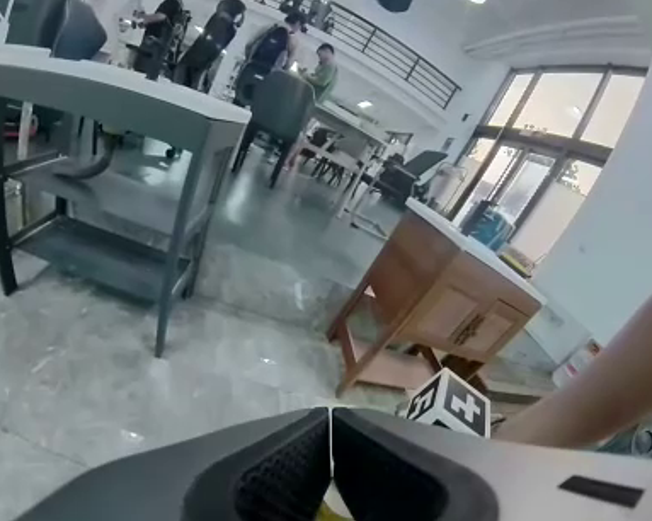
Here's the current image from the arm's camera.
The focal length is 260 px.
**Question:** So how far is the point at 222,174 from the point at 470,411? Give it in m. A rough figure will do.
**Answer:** 0.91 meters

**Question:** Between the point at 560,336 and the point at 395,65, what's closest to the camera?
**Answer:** the point at 560,336

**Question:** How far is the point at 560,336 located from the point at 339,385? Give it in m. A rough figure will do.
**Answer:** 2.82 meters

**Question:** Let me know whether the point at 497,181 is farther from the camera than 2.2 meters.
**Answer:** yep

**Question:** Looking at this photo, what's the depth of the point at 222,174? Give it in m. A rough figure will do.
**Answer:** 0.83 meters

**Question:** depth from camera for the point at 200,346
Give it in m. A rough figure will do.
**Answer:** 0.88 meters

